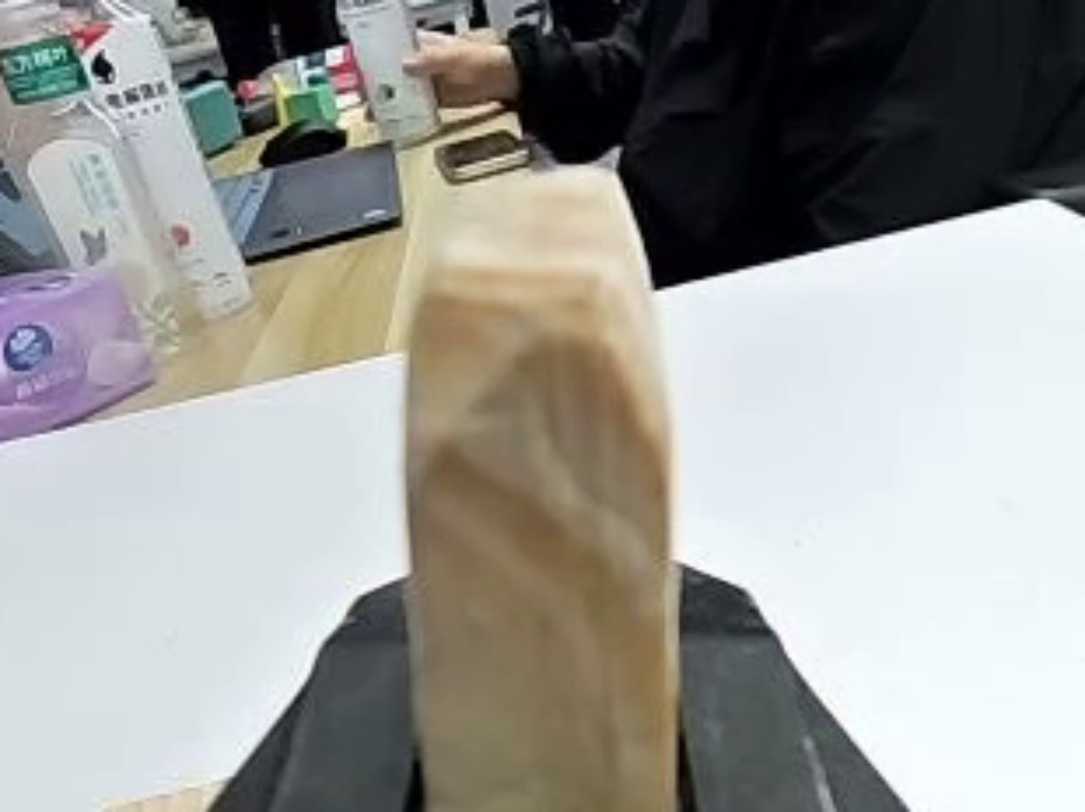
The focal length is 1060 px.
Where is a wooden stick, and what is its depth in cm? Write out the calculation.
Pixel: (540, 596)
Opposite edges: (425, 768), (673, 762)
Size in pixels = √((673 − 425)² + (768 − 762)²) = 248 px
Actual size ≈ 1.4 cm
Distance = focal length × actual size / size in pixels = 1060 × 1.4 / 248 = 6.0 cm
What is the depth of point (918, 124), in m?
0.685
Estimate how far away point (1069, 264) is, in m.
0.449
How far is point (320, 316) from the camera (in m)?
0.665
